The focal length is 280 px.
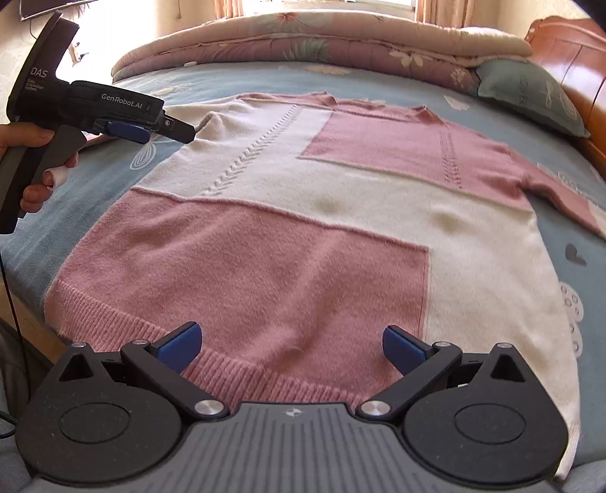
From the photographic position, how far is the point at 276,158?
29.1cm

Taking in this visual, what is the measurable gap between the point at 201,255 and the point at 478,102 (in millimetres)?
884

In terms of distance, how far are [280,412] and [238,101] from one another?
19.72 inches

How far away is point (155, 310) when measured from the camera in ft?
0.555

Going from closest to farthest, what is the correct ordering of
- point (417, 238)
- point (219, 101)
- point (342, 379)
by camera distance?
point (342, 379) → point (417, 238) → point (219, 101)

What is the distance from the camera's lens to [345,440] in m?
0.047

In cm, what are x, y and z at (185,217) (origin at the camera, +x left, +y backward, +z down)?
(9.2, -22.7, -3.8)

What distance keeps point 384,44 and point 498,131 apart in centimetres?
55.4

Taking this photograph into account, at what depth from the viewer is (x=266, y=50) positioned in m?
0.822

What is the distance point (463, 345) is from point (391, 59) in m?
0.950

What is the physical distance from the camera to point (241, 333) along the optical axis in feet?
0.528

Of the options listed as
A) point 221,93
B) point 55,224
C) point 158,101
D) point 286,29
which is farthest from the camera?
point 286,29

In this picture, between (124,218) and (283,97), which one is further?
(283,97)

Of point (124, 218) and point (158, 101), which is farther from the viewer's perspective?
point (124, 218)

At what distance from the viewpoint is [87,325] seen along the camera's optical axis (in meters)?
0.158

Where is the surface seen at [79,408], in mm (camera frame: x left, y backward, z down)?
(50, -45, 34)

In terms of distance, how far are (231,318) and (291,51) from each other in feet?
3.317

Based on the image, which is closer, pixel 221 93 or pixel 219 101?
pixel 219 101

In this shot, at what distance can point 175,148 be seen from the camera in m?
0.334

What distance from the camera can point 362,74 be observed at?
693 millimetres

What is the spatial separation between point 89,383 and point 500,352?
123mm

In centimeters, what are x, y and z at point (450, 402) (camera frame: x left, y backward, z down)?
(-3.7, -5.3, 3.3)

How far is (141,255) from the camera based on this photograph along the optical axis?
20.3 centimetres
